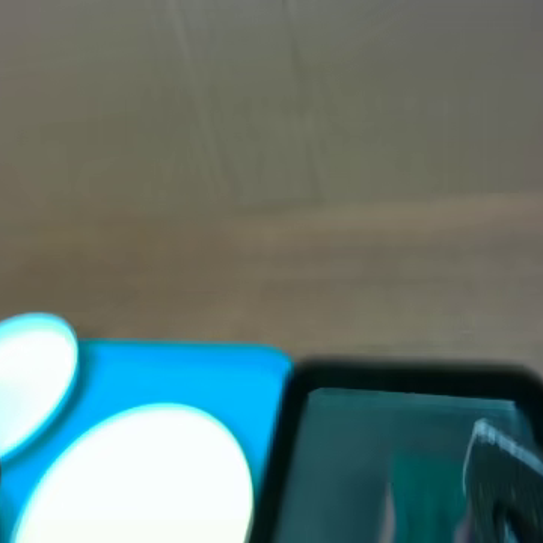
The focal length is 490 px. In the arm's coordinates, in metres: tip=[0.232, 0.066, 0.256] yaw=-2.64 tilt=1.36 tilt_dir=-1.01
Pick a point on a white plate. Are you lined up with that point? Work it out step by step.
White plate: pixel (145, 483)
Spot straight below the gripper: below the image
Error right in the image ≈ -0.145 m
Error up in the image ≈ 0.156 m
Image right, in the arm's axes = (cos(yaw), sin(yaw)) = (cos(-2.64), sin(-2.64)) = (-0.877, -0.481)
Image up, in the arm's axes = (-sin(yaw), cos(yaw)) = (0.481, -0.877)
Move = error right · image right + error up · image up = -0.145 · (-0.877, -0.481) + 0.156 · (0.481, -0.877) = (0.202, -0.067) m
New position = tip + move = (0.232, 0.066) + (0.202, -0.067) = (0.434, -0.001) m
Distance to move = √(0.202² + (-0.067)²) = 0.213 m
Lined up (within 0.02 m)? 0.213 ≥ 0.02, so no
